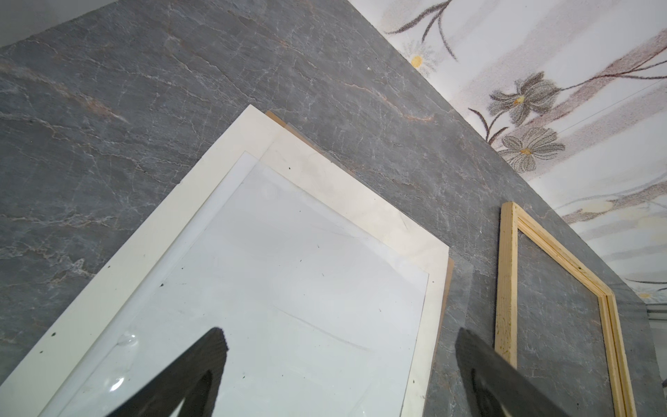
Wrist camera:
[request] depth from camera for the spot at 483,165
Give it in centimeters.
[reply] Close to 43.7 cm.
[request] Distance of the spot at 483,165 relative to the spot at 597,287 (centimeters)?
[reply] Looks like 35.1 cm.
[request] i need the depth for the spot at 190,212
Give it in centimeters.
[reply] 19.9 cm.
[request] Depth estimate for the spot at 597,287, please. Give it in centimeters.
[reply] Roughly 47.8 cm from the viewpoint.
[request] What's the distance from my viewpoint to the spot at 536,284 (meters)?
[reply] Approximately 0.404 m.
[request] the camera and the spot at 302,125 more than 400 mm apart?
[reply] No.
